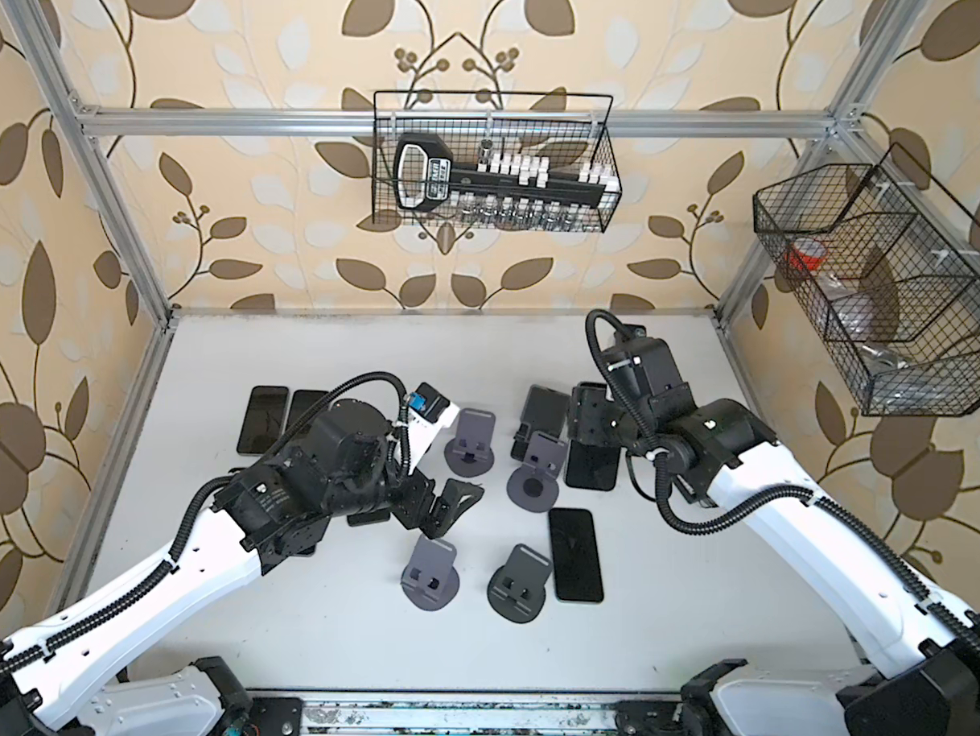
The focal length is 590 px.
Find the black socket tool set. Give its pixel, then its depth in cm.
(427, 176), 86.2 cm
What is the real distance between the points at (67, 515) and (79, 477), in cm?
6.5
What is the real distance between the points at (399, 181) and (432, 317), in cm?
41.8
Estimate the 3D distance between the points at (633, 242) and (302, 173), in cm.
63.0
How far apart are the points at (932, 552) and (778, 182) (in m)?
0.539
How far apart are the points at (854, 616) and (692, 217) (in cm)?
81.9
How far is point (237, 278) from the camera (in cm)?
120.7
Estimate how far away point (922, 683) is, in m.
0.387
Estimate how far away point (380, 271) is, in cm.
119.7
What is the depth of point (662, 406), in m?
0.581
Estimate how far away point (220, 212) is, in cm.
109.1
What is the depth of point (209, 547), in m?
0.482
